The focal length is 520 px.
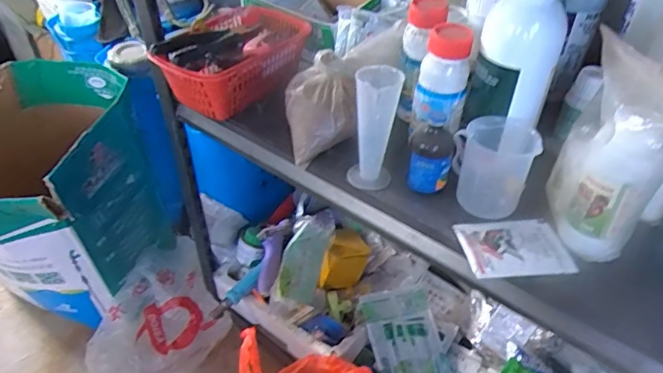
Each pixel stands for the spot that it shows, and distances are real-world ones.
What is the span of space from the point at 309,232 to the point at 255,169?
0.258 m

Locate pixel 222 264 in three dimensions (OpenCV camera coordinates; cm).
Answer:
(-22.6, 16.1, 108.2)

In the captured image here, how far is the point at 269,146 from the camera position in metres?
0.679

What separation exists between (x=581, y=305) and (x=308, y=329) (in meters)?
0.577

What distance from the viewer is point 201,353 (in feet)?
3.327

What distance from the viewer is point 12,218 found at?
821mm

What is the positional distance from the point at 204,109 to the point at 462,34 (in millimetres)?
359

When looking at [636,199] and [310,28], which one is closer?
[636,199]

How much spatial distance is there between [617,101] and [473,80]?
0.559 feet

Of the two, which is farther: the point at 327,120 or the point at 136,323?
the point at 136,323

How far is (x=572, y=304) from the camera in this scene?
504mm

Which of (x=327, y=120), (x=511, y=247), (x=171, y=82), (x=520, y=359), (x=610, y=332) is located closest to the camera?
(x=610, y=332)

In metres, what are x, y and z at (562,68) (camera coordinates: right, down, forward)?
(0.327, -0.167, 0.727)

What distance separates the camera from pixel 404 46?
26.02 inches

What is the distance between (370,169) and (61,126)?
82.4 centimetres

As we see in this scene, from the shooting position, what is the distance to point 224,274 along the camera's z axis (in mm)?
1084

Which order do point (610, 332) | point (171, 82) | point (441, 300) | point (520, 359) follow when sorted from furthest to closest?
1. point (441, 300)
2. point (520, 359)
3. point (171, 82)
4. point (610, 332)

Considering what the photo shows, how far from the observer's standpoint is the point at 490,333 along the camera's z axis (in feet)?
3.280

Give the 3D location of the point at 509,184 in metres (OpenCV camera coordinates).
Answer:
(0.204, -0.002, 0.596)

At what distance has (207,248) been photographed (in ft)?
3.439

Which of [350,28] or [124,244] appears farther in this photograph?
[124,244]

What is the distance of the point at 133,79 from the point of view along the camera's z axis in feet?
3.354

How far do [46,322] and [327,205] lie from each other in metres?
0.657
